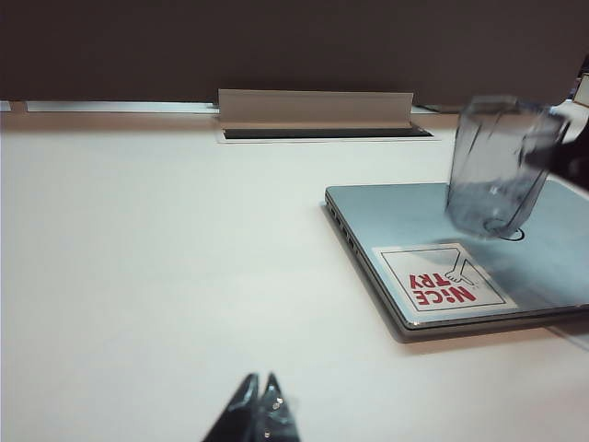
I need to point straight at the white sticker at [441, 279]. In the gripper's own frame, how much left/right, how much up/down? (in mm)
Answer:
126 mm to the right, then 137 mm down
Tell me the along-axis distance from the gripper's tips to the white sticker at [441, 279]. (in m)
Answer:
0.226 m
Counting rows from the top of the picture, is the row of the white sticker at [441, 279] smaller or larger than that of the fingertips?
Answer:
smaller
